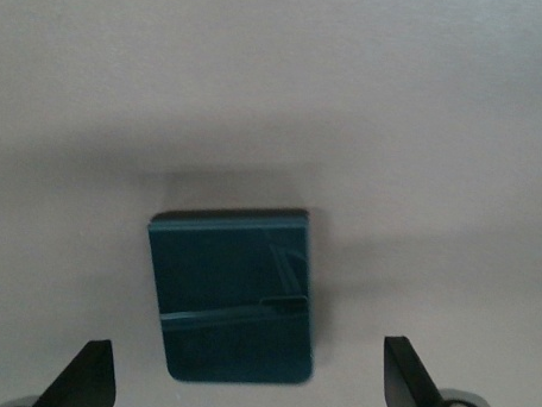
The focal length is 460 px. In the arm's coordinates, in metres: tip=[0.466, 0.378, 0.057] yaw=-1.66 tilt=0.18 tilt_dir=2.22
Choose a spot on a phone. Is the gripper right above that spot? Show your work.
Phone: at (234, 294)
Spot straight below the gripper: (266, 292)
Offset right in the picture ≈ -0.014 m
Offset up in the picture ≈ -0.001 m
Picture right, in the arm's axes = (cos(yaw), sin(yaw)) = (cos(-1.66), sin(-1.66)) = (-0.089, -0.996)
Picture up, in the arm's axes = (-sin(yaw), cos(yaw)) = (0.996, -0.089)
Move = offset right × picture right + offset up × picture up = -0.014 × (-0.089, -0.996) + (-0.001) × (0.996, -0.089) = (0.000, 0.014) m
New position = tip + move = (0.466, 0.378) + (0.000, 0.014) = (0.466, 0.392) m
Length of the move = √(0.000² + 0.014²) = 0.014 m
Lined up (within 0.02 m)? 0.014 < 0.02, so yes
